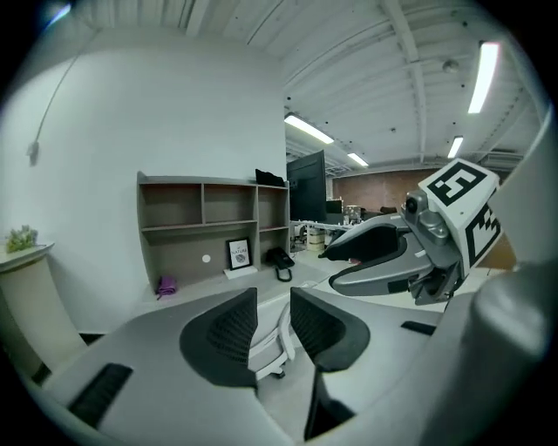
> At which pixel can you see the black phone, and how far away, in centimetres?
(280, 260), 89cm
